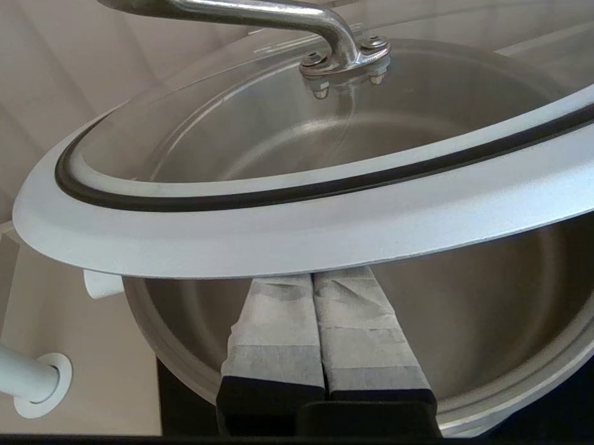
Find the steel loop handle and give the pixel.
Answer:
(270,13)

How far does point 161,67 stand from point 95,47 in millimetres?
62

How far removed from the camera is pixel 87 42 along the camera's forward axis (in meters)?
0.360

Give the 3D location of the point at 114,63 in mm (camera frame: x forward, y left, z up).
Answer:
(380, 177, 154)

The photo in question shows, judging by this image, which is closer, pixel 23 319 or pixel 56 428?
pixel 56 428

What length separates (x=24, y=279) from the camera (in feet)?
1.433

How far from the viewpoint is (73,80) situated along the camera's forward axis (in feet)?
1.248

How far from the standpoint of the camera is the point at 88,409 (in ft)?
1.101

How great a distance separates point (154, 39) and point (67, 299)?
0.280m

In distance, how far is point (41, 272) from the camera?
439 millimetres

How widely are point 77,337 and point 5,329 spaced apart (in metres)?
0.094

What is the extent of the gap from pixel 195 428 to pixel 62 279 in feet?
0.776

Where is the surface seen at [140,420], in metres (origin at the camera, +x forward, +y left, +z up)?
(0.323, 0.130, -0.165)

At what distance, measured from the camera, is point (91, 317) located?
39.2 centimetres

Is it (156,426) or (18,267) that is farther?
(18,267)

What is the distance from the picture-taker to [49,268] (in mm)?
440

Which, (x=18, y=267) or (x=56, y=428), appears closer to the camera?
(x=56, y=428)

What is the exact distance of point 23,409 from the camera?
1.131 feet
